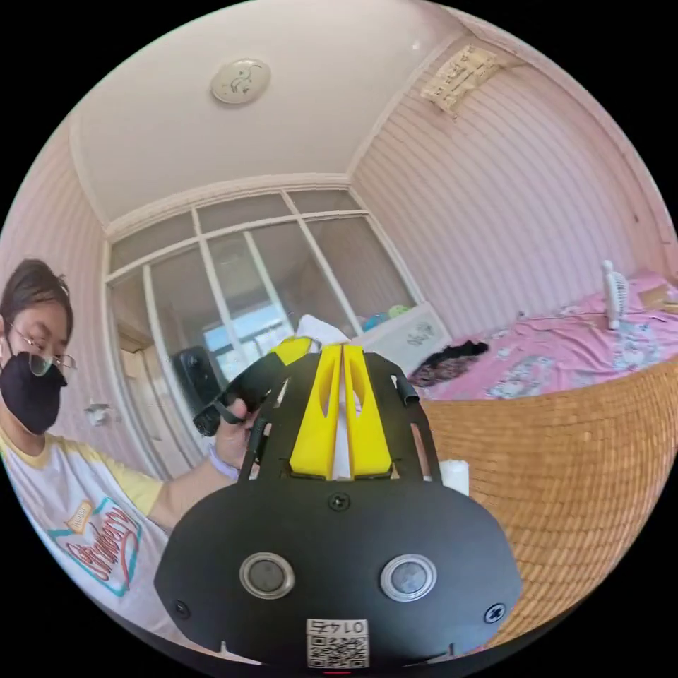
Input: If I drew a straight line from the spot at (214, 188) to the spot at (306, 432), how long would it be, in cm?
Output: 250.1 cm
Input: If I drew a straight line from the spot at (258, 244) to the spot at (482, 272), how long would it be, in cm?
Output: 198.6 cm
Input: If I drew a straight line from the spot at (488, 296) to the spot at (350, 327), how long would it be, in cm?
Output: 125.3 cm
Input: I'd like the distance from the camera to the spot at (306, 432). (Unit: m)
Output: 0.067 m
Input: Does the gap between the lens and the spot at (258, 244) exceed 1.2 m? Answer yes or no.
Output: Yes
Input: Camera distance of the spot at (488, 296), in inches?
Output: 55.1 in
